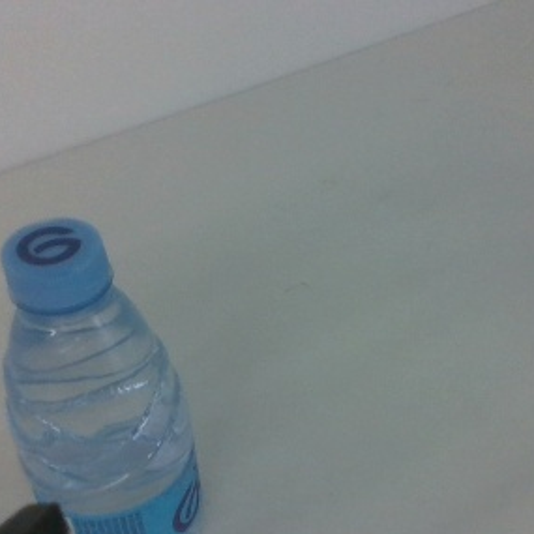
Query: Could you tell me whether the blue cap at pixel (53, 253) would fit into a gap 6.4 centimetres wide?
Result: Yep.
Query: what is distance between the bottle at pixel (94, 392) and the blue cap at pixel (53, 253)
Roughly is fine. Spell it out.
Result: Five centimetres.
